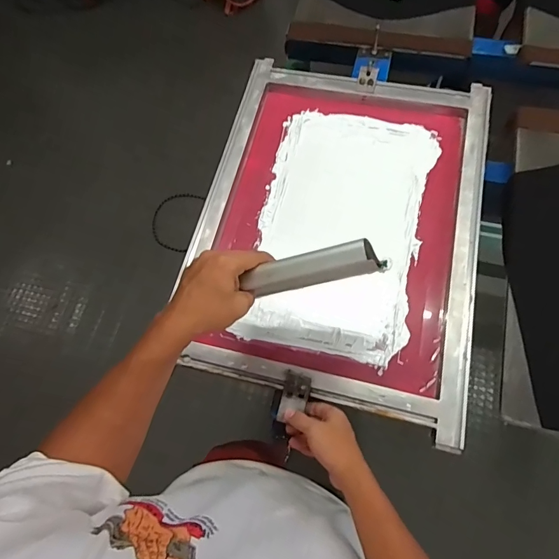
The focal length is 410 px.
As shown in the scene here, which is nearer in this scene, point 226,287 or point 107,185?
point 226,287

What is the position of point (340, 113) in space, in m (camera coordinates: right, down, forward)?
(0.124, -0.337, 0.834)

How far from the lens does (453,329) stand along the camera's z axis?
0.625 meters

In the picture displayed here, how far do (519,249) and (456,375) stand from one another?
0.881ft

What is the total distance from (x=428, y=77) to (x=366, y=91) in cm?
19.3

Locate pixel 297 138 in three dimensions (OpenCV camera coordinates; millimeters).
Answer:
(37, -279, 816)

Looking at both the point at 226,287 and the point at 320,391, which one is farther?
the point at 320,391

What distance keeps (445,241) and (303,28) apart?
0.619m

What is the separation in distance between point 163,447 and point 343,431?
0.614 meters

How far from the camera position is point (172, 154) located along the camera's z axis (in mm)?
1875

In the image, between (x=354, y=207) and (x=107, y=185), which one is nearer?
(x=354, y=207)

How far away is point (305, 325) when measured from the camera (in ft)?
2.198

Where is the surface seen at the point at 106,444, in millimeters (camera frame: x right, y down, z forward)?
(-165, 158, 394)

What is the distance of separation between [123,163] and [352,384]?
5.080 ft

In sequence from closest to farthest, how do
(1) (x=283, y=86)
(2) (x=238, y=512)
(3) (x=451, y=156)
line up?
(2) (x=238, y=512) < (3) (x=451, y=156) < (1) (x=283, y=86)

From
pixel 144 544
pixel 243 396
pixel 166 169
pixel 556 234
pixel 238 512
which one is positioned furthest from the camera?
pixel 166 169

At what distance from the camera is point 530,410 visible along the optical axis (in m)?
0.601

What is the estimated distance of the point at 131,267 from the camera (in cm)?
189.6

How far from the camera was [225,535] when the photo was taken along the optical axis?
0.333 meters

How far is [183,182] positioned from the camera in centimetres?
192.3

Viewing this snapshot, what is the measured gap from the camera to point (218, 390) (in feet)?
3.713

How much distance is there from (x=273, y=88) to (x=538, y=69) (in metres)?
0.550

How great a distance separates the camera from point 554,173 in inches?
28.25
